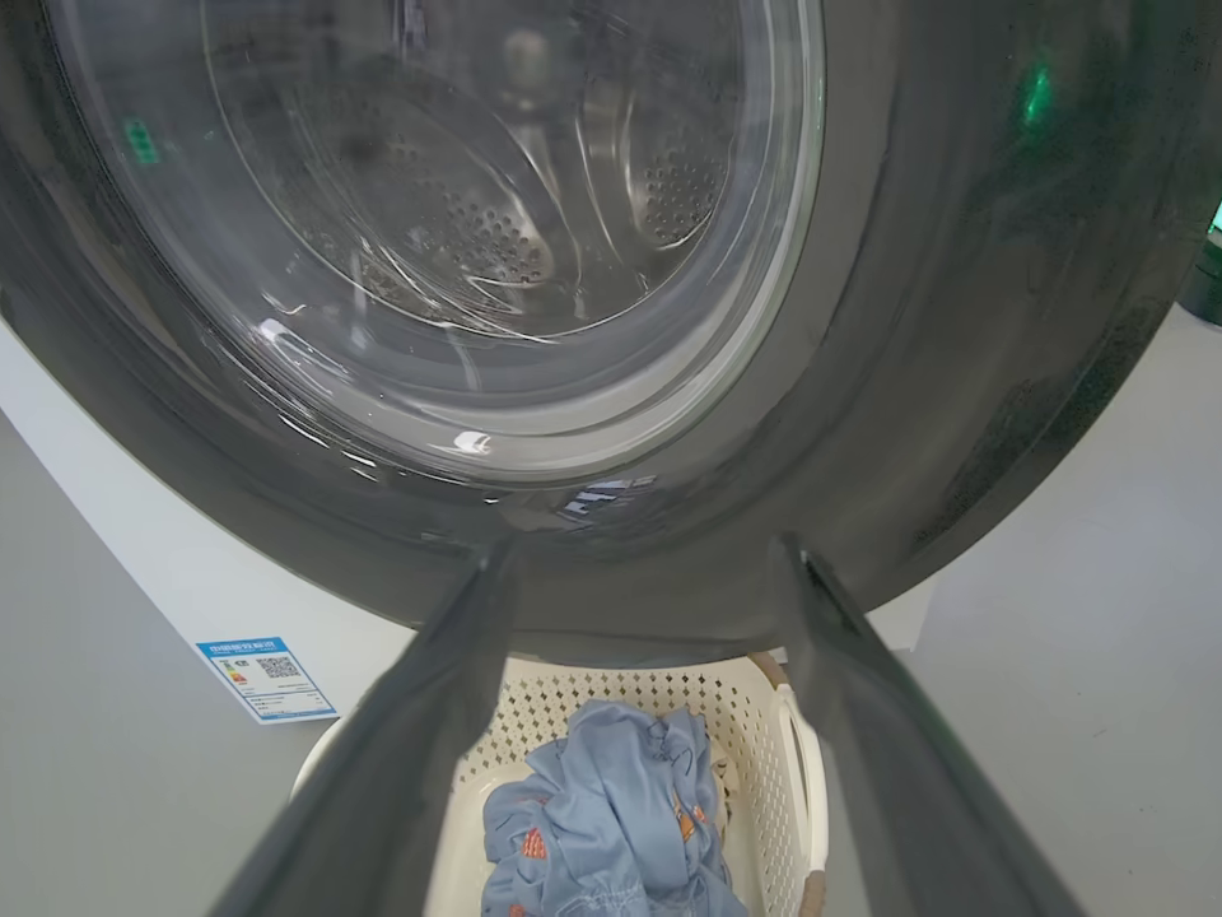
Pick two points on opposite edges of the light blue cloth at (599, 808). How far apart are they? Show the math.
Physical span ≈ 14.4 cm
Edges: (484, 808), (716, 808)
Span in pixels = 716 − 484 = 232 px
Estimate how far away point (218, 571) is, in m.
0.409
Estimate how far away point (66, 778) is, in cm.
51.0
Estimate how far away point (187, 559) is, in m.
0.402
